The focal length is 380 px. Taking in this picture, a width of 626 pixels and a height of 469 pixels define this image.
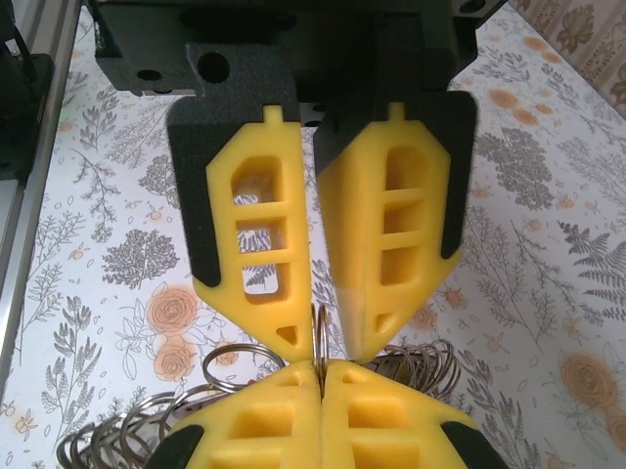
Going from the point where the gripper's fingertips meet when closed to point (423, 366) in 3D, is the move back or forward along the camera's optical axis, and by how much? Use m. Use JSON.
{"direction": "forward", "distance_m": 0.175}

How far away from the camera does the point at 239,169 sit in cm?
8.0

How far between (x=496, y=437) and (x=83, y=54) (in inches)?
23.98

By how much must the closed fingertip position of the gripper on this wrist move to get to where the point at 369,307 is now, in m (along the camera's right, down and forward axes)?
(0.012, -0.018, 0.001)

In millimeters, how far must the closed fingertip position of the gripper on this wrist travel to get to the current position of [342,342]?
217

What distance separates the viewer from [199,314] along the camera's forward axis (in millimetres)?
307

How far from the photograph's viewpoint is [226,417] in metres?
0.07

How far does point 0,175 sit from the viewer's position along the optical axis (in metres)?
0.36

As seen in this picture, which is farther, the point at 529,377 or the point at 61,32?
the point at 61,32

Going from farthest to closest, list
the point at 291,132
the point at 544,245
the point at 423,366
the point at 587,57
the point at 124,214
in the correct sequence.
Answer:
the point at 587,57, the point at 544,245, the point at 124,214, the point at 423,366, the point at 291,132

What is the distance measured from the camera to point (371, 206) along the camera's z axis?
87 millimetres

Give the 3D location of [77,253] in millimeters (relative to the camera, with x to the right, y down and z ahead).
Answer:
(-205, 17, 327)

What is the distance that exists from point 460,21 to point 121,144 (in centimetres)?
38.9

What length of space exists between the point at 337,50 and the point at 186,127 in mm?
41

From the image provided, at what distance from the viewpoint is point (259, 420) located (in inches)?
2.82

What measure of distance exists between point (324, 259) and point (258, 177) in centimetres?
25.8

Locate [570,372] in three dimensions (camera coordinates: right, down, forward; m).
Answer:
(0.207, 0.113, 0.307)

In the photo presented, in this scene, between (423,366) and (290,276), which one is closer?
(290,276)

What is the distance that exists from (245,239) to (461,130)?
28.0 cm

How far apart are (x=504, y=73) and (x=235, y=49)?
587mm

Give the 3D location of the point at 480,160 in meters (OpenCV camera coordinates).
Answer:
(0.190, -0.085, 0.439)

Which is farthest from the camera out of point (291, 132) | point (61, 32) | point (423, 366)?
point (61, 32)

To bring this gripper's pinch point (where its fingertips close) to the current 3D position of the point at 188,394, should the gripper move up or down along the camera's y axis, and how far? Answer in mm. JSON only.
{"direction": "down", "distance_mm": 78}

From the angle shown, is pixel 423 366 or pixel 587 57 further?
pixel 587 57

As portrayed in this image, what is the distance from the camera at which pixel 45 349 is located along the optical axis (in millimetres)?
281

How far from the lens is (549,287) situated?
1.151 ft

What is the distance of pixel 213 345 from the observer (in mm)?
294
